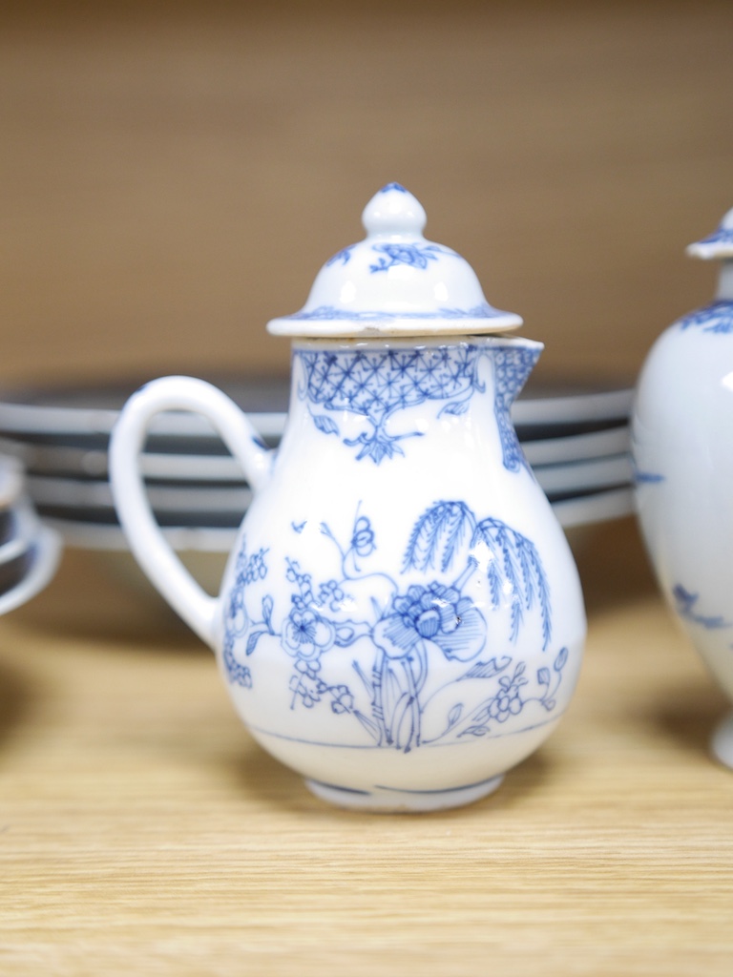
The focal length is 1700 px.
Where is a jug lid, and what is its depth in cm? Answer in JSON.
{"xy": [394, 282], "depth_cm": 35.8}
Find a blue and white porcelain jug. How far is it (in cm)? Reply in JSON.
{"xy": [385, 535], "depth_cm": 35.3}
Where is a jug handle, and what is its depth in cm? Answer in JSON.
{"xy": [138, 499], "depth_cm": 39.2}
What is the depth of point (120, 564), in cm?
48.8
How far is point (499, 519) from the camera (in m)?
0.360
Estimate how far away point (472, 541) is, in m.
0.355
